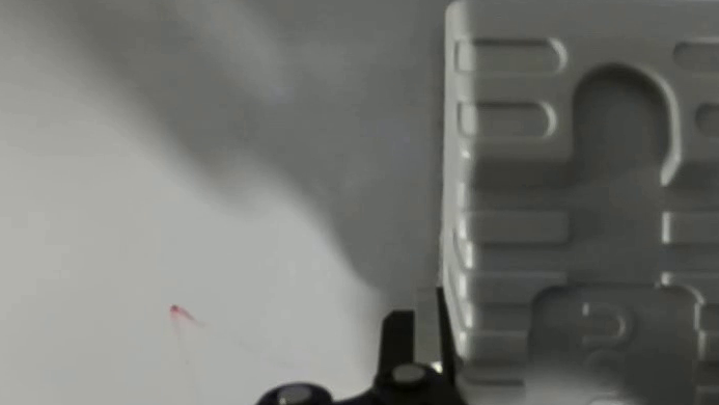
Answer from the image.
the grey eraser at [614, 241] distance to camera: 12.0 cm.
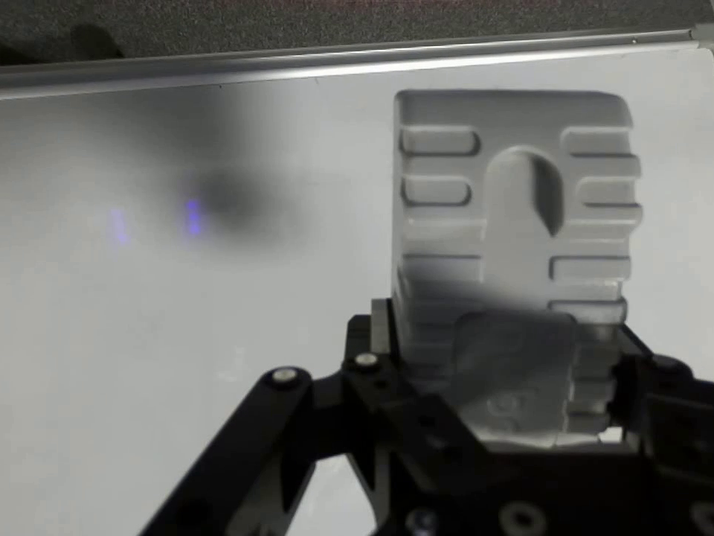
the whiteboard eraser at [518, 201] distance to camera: 12.1 cm.
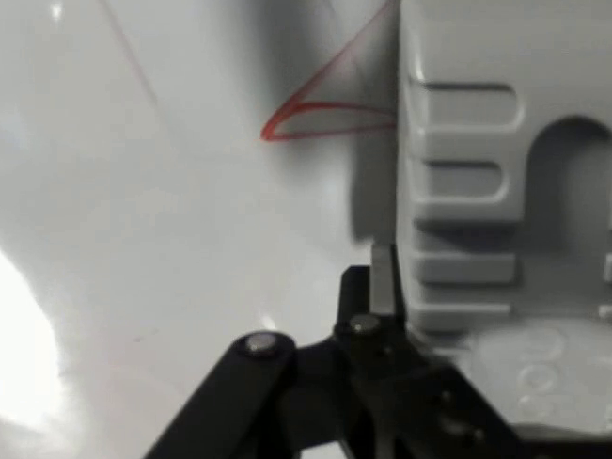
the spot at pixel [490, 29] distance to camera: 10.4 cm.
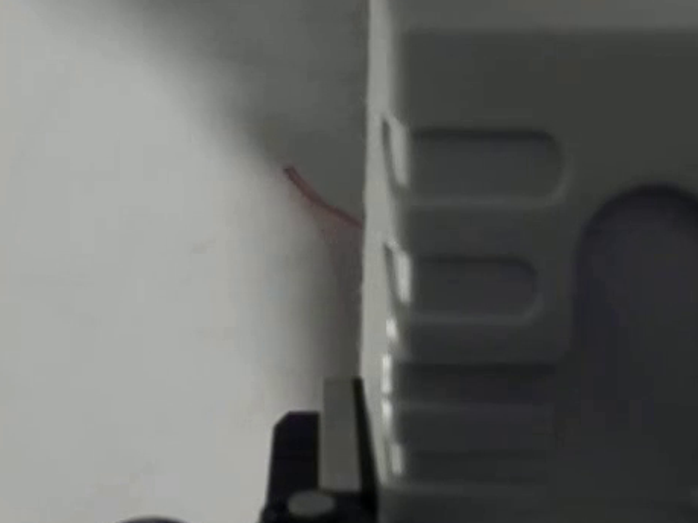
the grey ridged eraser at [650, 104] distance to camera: 11.1 cm.
